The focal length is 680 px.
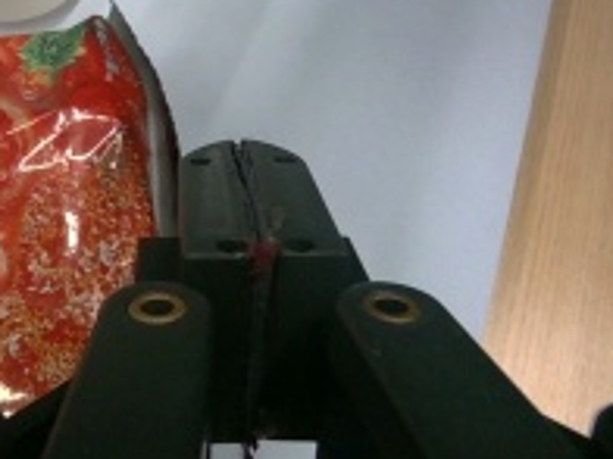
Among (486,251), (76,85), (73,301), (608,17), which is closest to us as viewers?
(73,301)

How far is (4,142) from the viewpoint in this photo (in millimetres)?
133

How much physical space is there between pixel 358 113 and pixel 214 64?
0.043 metres

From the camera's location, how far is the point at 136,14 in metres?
0.197

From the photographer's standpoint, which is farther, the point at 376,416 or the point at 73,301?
the point at 73,301

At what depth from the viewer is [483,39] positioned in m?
0.203

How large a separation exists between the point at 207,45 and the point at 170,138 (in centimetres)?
6.3

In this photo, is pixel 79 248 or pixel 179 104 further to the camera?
pixel 179 104

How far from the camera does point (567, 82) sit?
21.9 cm

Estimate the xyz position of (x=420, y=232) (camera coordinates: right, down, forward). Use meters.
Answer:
(0.026, 0.000, 0.173)

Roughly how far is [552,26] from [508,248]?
3.18 inches

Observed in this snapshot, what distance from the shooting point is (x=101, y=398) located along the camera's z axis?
0.057 meters

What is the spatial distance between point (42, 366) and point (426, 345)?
0.074 m

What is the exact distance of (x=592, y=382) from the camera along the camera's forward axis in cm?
17.7

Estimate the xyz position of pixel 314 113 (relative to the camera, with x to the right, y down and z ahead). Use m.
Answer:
(0.002, -0.031, 0.187)

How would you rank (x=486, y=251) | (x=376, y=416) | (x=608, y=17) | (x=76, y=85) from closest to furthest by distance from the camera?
(x=376, y=416) → (x=76, y=85) → (x=486, y=251) → (x=608, y=17)

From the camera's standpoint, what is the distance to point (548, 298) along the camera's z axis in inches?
7.28

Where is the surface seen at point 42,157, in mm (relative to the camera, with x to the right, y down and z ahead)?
(-55, -15, 133)

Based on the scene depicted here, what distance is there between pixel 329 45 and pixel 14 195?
0.346 feet

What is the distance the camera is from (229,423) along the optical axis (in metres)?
0.082

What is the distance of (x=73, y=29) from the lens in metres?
0.154

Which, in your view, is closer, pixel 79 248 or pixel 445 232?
pixel 79 248
